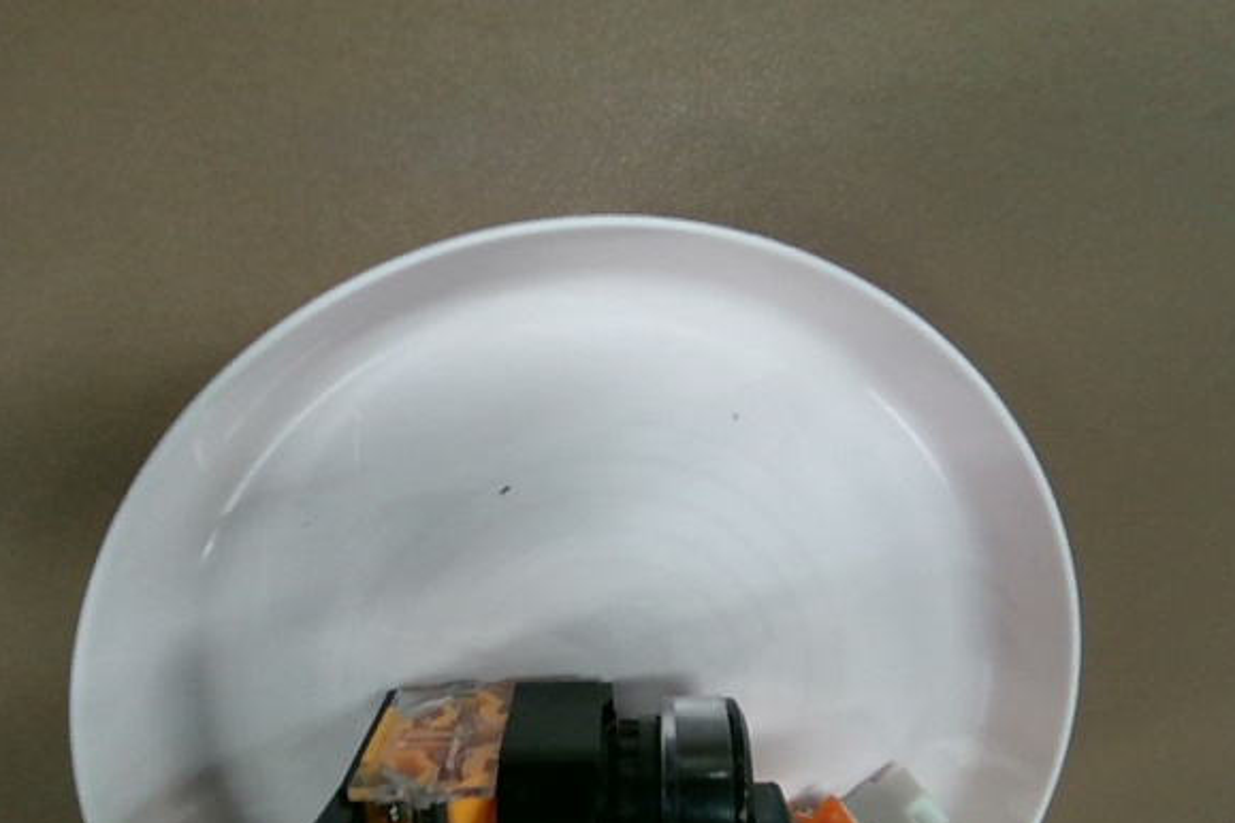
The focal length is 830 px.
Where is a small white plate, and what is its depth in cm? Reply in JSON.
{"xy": [643, 448], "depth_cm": 15.4}
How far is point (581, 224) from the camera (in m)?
0.127
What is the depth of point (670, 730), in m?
0.142
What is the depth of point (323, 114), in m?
0.134
